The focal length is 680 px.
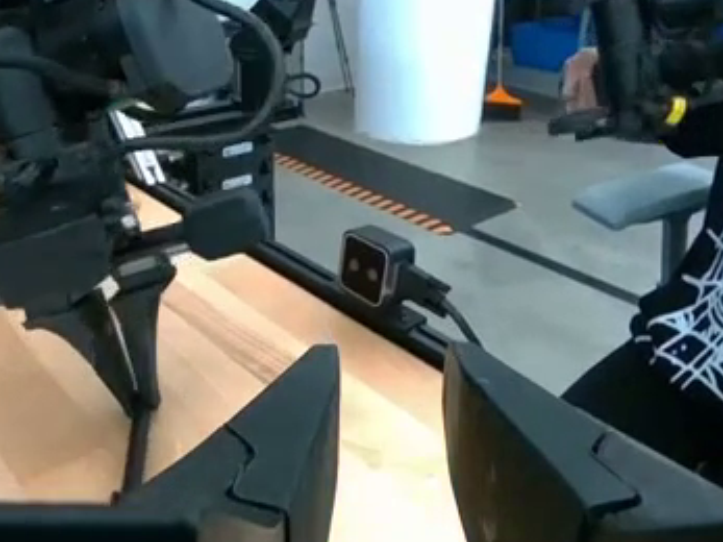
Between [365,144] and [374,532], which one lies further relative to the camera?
[365,144]

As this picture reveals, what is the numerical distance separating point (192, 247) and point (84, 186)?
0.193ft

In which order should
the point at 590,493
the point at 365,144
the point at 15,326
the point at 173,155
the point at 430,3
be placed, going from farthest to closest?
the point at 365,144 > the point at 430,3 > the point at 173,155 > the point at 15,326 > the point at 590,493

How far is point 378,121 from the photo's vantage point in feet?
11.816

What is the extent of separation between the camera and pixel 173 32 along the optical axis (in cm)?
30.3

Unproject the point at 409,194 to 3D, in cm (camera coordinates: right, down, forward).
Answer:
(20.6, -33.5, 296.7)

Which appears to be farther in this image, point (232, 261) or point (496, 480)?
point (232, 261)

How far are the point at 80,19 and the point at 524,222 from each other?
101.86 inches

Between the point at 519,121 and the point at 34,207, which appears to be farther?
the point at 519,121

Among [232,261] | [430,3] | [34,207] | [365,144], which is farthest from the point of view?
[365,144]

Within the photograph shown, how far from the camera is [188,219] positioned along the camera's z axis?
33.3 cm

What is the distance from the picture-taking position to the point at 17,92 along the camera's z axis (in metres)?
0.309

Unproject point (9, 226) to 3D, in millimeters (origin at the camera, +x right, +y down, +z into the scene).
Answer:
(-156, -20, 290)

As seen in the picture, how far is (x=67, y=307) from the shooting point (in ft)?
1.084

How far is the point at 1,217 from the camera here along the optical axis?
29.9cm

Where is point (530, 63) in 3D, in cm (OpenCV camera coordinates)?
(99.2, -122.7, 399.5)

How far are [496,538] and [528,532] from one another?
0.010 meters

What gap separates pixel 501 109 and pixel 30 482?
3847 millimetres

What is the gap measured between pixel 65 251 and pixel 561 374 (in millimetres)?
1723

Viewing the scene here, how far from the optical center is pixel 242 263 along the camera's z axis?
1.784 feet

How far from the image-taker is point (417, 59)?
3379mm

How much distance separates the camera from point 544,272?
2376 millimetres

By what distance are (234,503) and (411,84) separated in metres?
3.533
